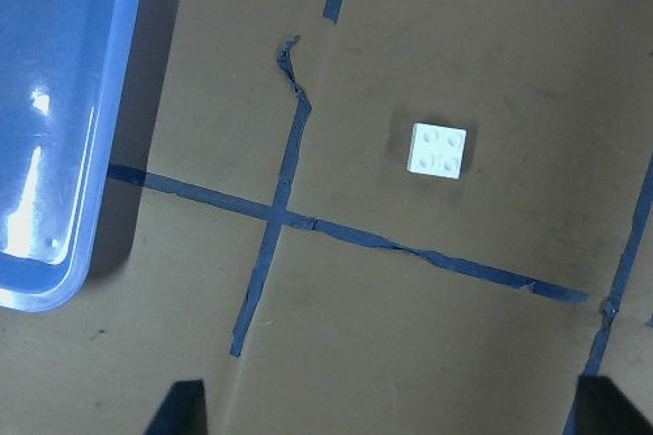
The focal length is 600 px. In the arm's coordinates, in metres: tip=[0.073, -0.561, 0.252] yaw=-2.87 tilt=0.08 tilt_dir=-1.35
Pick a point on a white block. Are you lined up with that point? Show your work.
White block: pixel (436, 149)
Where the gripper would land: (360, 252)
Offset right in the image ≈ 0.048 m
Offset up in the image ≈ 0.069 m
Image right, in the arm's axes = (cos(yaw), sin(yaw)) = (cos(-2.87), sin(-2.87)) = (-0.963, -0.268)
Image up, in the arm's axes = (-sin(yaw), cos(yaw)) = (0.268, -0.963)
Move = offset right · image right + offset up · image up = 0.048 · (-0.963, -0.268) + 0.069 · (0.268, -0.963) = (-0.028, -0.079) m
Goal = tip + move = (0.073, -0.561) + (-0.028, -0.079) = (0.045, -0.640) m
Length of the move = √((-0.028)² + (-0.079)²) = 0.084 m
Lined up (within 0.02 m)? 0.084 ≥ 0.02, so no
